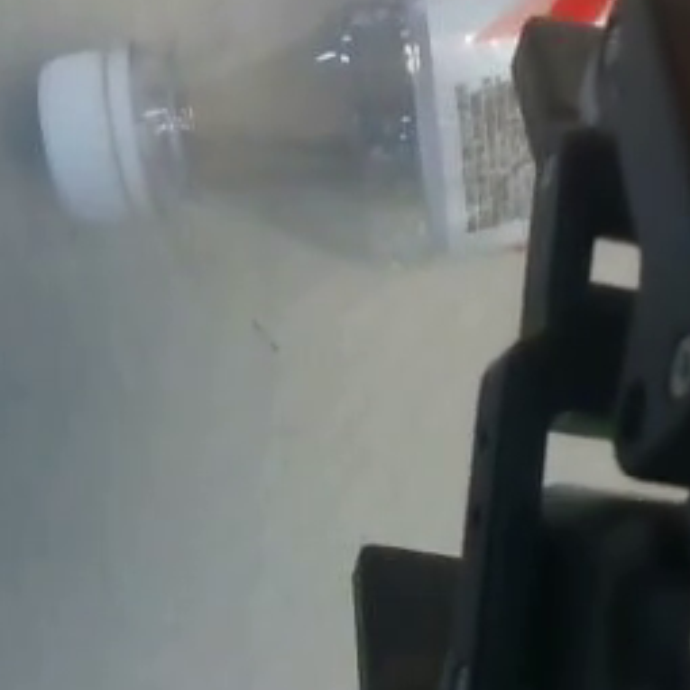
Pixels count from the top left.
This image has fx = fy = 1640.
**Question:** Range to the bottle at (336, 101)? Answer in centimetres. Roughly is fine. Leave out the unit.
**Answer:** 32

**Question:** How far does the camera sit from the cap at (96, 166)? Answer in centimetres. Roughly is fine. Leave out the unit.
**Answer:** 32

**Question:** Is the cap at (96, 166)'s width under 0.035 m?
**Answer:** Yes.

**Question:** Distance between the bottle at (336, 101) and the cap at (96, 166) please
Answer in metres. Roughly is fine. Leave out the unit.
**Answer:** 0.05

